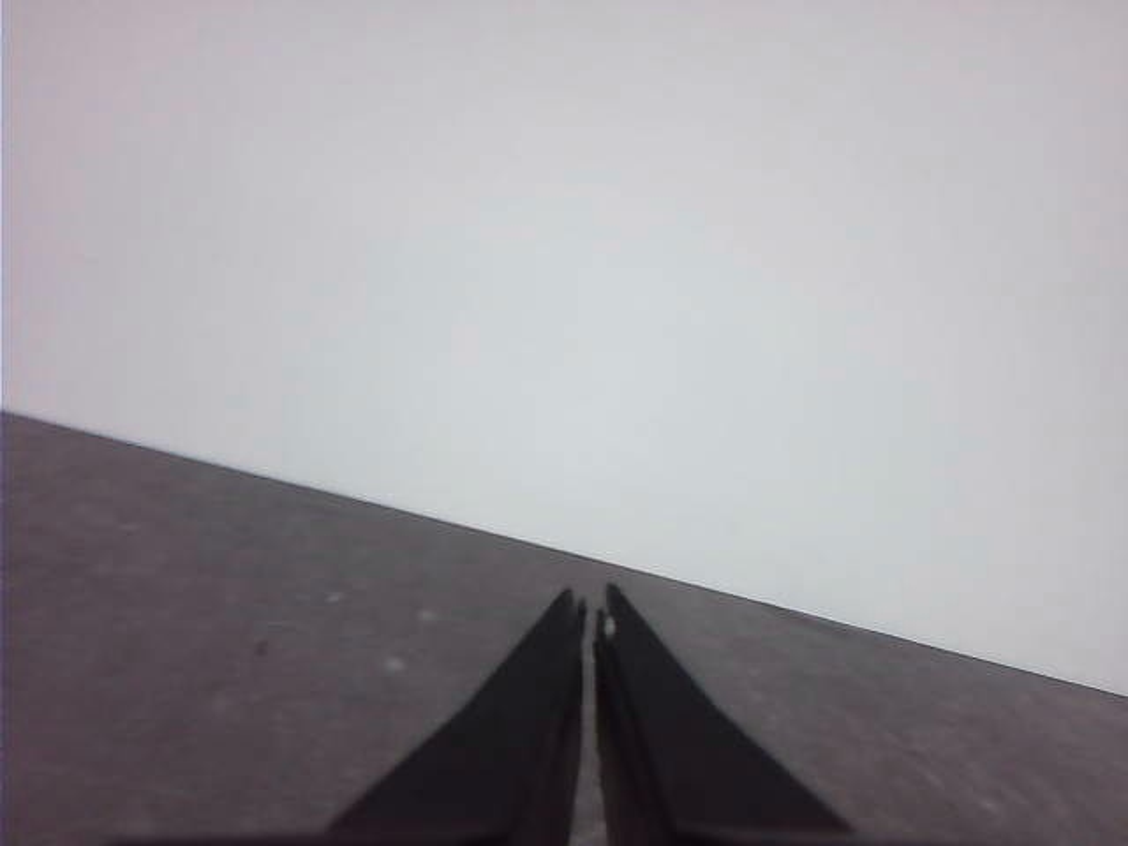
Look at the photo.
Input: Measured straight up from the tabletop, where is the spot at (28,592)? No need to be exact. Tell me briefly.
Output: The spot at (28,592) is 0 inches above the tabletop.
